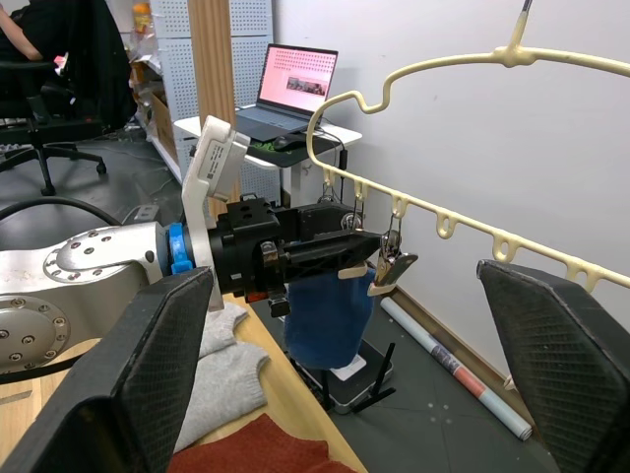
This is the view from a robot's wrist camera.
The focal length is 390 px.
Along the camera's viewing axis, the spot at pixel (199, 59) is 45.4 cm out.
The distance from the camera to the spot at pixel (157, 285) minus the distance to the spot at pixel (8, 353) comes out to -10.3 cm.
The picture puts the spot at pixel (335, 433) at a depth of 35.8 cm.
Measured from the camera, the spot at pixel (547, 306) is 7.7 cm away.
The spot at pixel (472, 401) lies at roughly 109.9 cm from the camera.
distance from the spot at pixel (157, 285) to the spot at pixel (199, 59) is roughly 44.1 cm
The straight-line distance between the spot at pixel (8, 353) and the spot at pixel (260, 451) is 21.9 cm.
